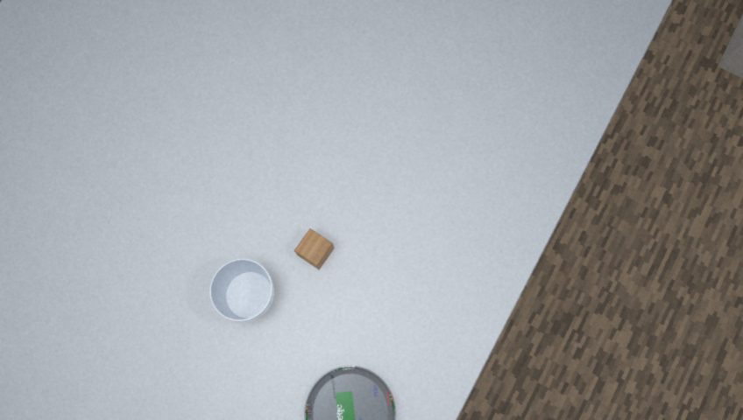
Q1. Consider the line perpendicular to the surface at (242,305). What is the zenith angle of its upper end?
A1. ~0°

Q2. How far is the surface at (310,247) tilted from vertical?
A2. ~90°

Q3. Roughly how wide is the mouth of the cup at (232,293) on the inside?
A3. ~4 in

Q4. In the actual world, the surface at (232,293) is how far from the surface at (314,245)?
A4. ~6 in

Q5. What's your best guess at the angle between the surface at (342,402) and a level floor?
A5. ~0°

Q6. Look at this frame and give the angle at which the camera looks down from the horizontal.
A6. ~75°

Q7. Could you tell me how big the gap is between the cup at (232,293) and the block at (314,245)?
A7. ~2 in

